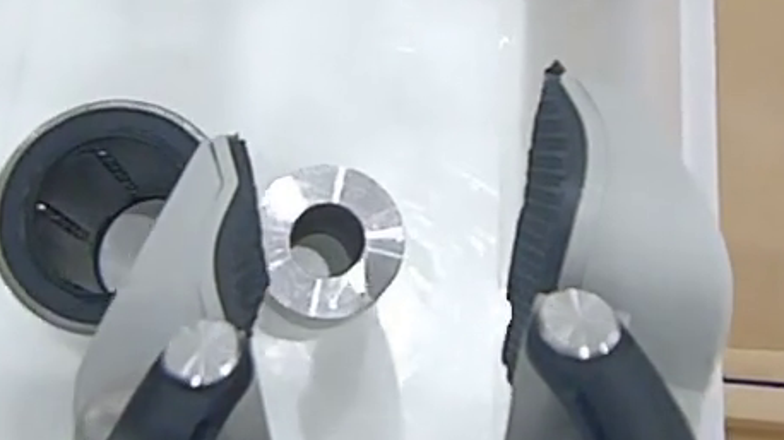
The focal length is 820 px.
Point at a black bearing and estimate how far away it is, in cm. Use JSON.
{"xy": [67, 211], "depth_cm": 19.3}
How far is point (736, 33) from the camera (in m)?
0.290
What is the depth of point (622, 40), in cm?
21.4
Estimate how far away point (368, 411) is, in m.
0.243
